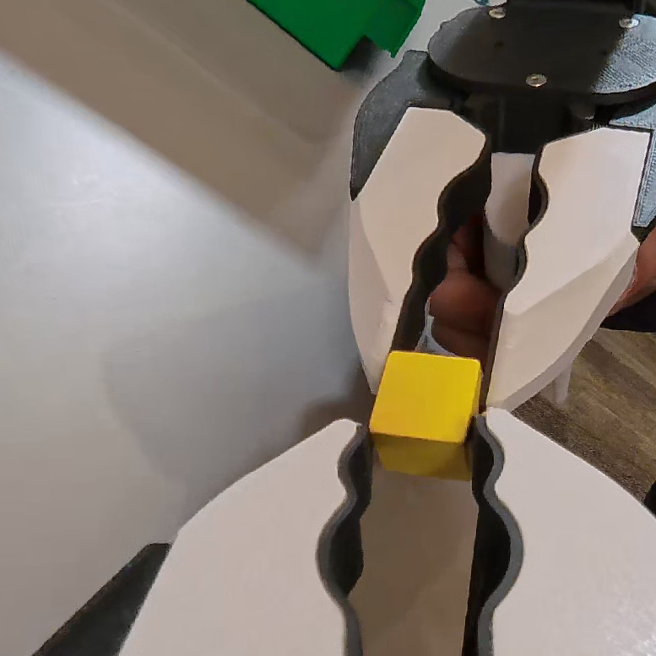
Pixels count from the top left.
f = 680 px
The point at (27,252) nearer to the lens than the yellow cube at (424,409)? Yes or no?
No
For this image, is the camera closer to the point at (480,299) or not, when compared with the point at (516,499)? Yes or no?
No
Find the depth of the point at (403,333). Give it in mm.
157 millimeters
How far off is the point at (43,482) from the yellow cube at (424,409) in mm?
102 millimeters
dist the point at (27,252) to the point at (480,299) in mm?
141 millimeters
